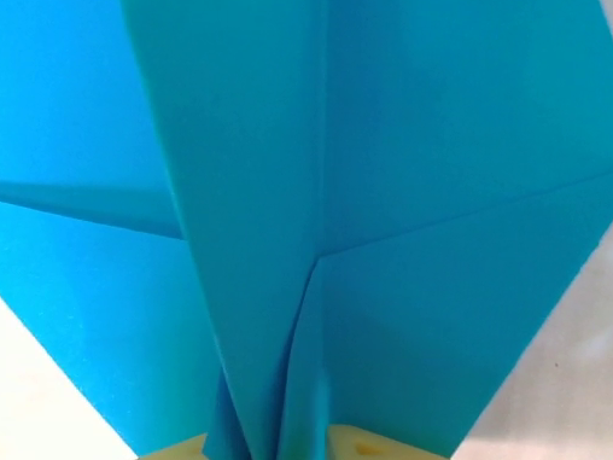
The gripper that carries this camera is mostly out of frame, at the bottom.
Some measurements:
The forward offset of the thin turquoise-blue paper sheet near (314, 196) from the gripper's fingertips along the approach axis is 2.2 cm.
